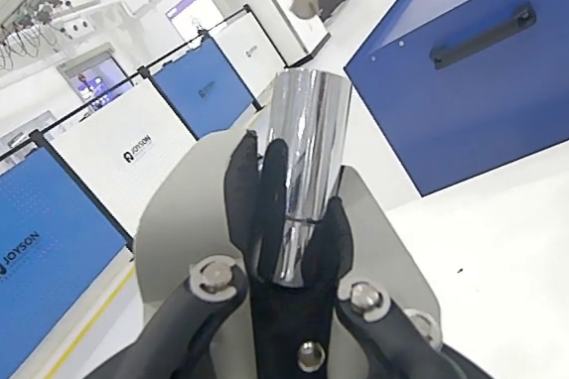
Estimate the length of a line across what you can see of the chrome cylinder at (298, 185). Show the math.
Real size ≈ 5.3 cm
Edges: (285, 285), (314, 69)
Size in pixels = sqrt((314 - 285)^2 + (285 - 69)^2) = 218 px
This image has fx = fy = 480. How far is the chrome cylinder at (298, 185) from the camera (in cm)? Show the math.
Distance = focal length * real size / size in pixels = 480 * 5.3 / 218 = 11.7 cm
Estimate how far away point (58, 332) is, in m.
3.586
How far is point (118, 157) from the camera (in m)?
4.067
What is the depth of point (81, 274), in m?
3.765
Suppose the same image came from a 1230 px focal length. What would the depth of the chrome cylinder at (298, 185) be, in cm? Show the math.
Distance = focal length * real size / size in pixels = 1230 * 5.3 / 218 = 29.9 cm
